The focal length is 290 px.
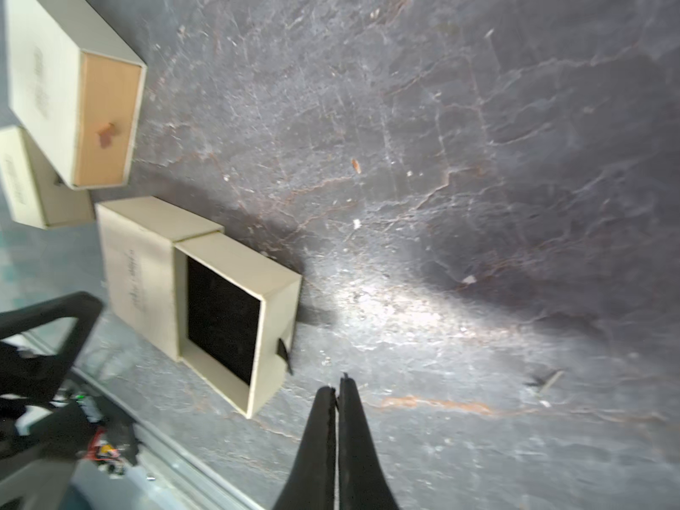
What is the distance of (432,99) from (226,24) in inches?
4.48

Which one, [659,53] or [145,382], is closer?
[659,53]

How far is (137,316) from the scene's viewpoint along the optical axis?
19.2 centimetres

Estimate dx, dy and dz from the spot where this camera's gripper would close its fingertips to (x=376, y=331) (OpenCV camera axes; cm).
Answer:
(2.0, -1.2, 4.9)

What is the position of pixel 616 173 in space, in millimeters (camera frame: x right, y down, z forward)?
(85, -23, 89)

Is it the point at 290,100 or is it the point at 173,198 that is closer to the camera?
the point at 290,100

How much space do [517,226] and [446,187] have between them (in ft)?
0.093

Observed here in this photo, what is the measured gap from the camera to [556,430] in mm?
117

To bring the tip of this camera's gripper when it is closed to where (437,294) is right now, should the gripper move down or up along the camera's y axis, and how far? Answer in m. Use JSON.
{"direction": "up", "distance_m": 0.032}

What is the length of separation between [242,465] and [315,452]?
0.749 feet

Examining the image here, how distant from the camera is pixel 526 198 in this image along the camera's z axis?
0.101 m

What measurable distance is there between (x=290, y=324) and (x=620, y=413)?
0.457 feet

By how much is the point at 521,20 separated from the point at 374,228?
82 mm

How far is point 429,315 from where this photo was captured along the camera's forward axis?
0.130 meters

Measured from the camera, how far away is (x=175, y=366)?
0.261m

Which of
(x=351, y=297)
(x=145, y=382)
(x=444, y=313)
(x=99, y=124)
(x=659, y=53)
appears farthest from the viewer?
(x=145, y=382)

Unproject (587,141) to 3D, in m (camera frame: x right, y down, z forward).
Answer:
(0.077, -0.033, 0.090)

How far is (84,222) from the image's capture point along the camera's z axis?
10.36 inches

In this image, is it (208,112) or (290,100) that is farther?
(208,112)

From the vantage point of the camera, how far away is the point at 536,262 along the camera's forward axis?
0.105 meters

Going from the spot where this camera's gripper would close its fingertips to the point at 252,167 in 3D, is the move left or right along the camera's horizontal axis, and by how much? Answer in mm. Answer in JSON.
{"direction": "left", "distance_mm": 47}

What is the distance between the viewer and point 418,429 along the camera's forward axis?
0.487 feet

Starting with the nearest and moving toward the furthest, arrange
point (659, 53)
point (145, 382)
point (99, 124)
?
1. point (659, 53)
2. point (99, 124)
3. point (145, 382)

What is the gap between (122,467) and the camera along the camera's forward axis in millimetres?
403

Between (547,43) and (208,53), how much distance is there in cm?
15.7

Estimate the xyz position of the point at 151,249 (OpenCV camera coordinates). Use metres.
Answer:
(-0.109, -0.003, 0.163)

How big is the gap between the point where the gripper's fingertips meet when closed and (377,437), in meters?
0.085
